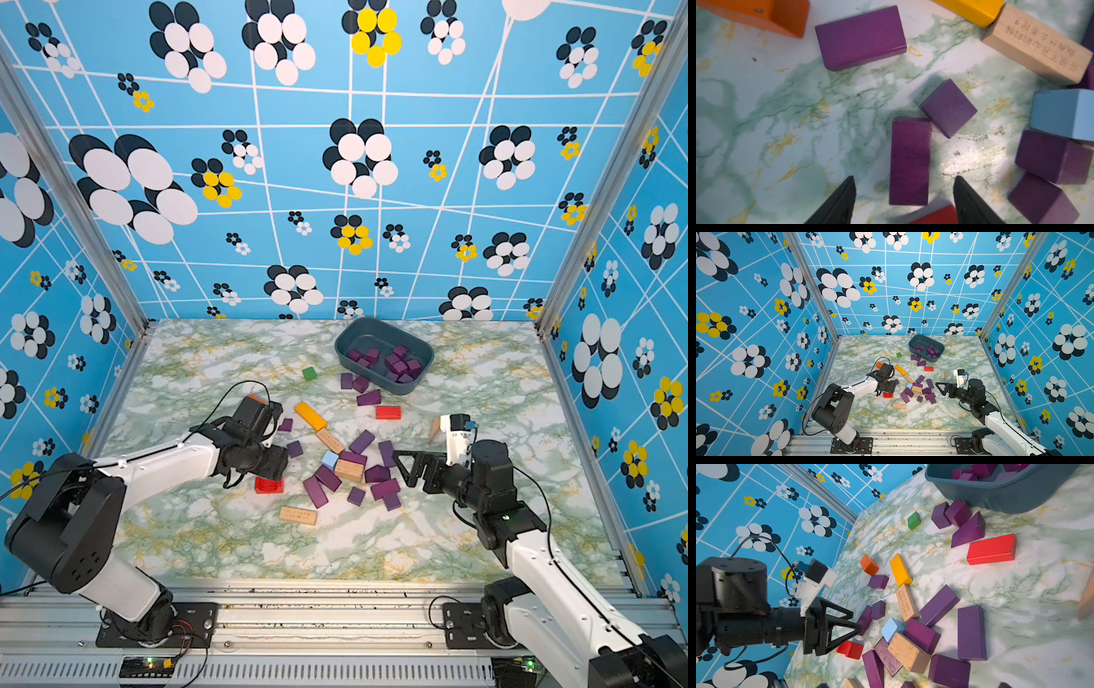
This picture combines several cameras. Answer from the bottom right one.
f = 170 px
The true width of the red bar at (991, 550) is 3.2 centimetres.
The depth of the red bar at (991, 550) is 22.9 centimetres.
